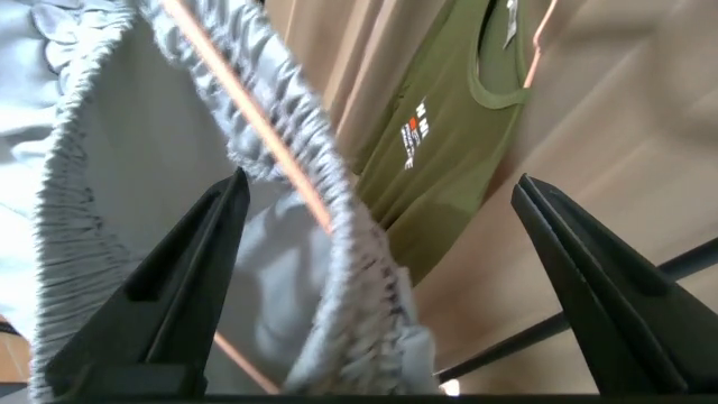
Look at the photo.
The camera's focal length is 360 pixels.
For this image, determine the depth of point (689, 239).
Approximately 49.2 cm
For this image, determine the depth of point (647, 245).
Approximately 52.6 cm
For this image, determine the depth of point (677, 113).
Approximately 41.9 cm
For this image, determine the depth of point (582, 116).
Approximately 48.3 cm
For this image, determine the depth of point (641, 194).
Approximately 49.4 cm
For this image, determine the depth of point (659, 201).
Approximately 48.6 cm
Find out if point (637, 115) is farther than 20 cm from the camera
Yes
